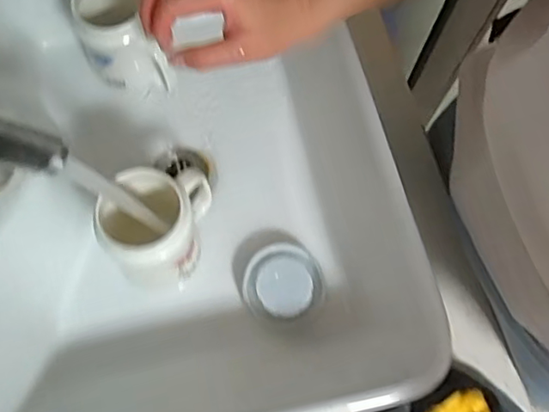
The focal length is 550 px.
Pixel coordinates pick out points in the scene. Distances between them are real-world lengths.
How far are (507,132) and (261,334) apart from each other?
0.265 meters

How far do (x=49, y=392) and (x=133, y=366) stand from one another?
7.2 centimetres

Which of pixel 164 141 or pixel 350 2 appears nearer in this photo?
pixel 350 2

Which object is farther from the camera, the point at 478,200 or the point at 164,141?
the point at 164,141

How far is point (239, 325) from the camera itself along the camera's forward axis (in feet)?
1.678

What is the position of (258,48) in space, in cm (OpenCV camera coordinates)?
(-1.3, -11.9, 40.6)

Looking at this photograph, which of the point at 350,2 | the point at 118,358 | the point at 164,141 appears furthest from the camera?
the point at 164,141

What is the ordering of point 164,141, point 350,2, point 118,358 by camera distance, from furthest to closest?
point 164,141 > point 118,358 > point 350,2

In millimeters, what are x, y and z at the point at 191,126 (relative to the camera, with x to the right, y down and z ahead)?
(-91, -87, 588)

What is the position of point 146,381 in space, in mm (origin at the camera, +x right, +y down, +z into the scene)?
(-111, 148, 488)

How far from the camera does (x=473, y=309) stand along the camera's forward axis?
0.561m

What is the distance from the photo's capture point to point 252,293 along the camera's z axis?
0.522 m

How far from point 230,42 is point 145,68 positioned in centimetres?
18.1

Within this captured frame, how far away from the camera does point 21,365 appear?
468mm

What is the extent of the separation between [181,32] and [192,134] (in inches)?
8.08

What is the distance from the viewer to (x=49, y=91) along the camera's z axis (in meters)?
0.568

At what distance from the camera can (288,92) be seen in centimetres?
61.0

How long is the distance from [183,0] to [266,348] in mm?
297

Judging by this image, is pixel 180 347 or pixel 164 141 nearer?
pixel 180 347

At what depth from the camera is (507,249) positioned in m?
0.421

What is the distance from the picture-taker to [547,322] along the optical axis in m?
0.418

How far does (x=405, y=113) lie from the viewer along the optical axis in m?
1.324

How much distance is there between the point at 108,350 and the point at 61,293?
6.6 cm
